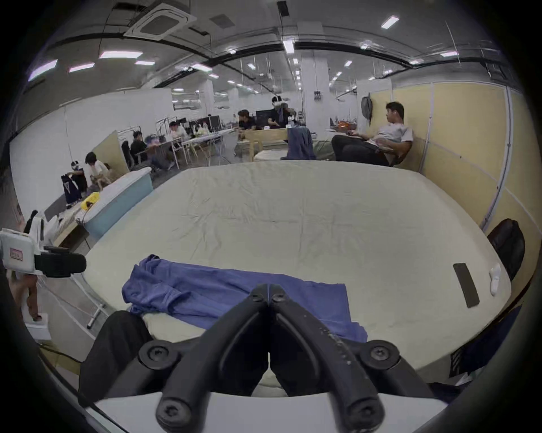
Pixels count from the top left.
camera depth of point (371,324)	232 mm
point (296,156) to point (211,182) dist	666 mm
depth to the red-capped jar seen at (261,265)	Red-capped jar not visible
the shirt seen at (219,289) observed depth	328 mm
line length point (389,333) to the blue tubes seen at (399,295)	Not in the image
